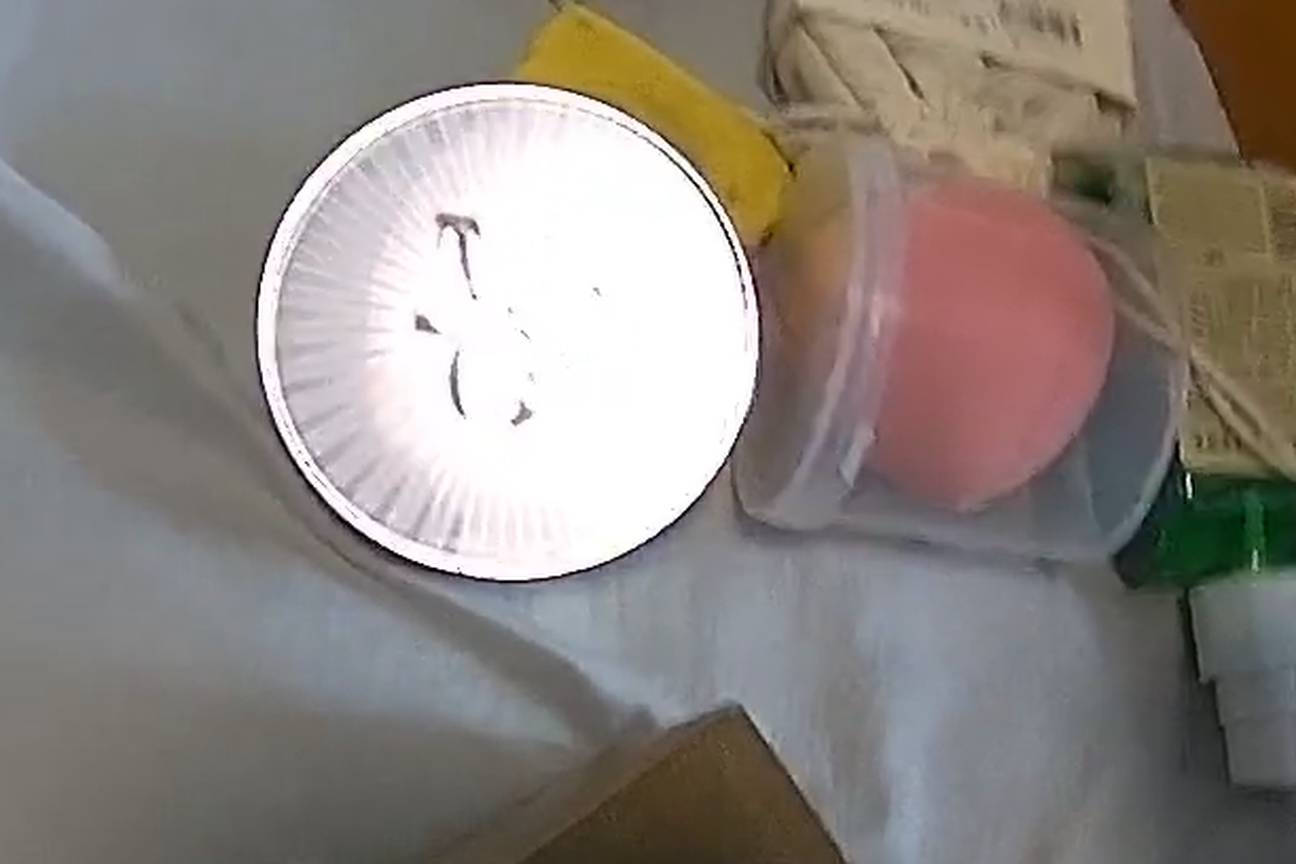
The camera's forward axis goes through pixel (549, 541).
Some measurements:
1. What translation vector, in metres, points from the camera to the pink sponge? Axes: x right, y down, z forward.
0.062, -0.023, 0.230
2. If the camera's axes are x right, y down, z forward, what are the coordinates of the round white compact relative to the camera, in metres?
-0.005, -0.028, 0.234
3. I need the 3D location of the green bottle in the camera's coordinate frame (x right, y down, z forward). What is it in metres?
0.132, -0.027, 0.263
